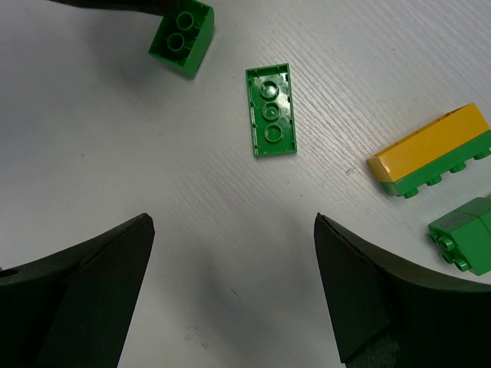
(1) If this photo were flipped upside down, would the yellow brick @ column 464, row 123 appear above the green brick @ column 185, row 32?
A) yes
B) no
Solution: A
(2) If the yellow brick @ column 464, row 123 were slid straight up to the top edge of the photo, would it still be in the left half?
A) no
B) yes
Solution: A
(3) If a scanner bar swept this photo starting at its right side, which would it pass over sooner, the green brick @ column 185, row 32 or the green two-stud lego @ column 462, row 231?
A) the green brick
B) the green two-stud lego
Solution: B
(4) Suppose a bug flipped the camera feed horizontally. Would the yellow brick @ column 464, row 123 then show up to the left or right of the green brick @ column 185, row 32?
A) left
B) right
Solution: A
